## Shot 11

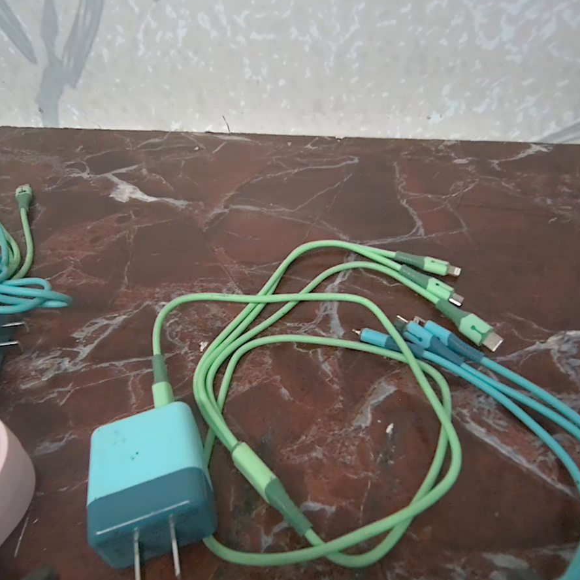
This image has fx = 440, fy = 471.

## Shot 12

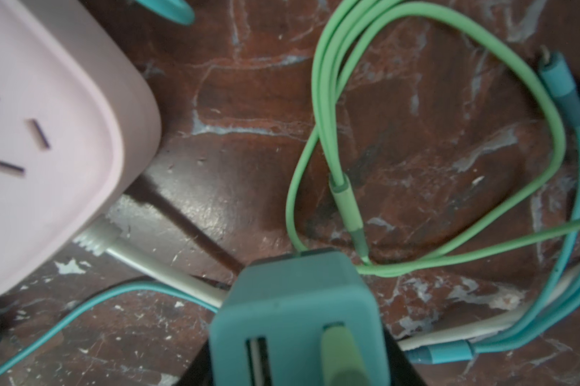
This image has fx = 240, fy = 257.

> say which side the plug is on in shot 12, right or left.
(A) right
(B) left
(A) right
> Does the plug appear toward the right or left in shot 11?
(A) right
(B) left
(B) left
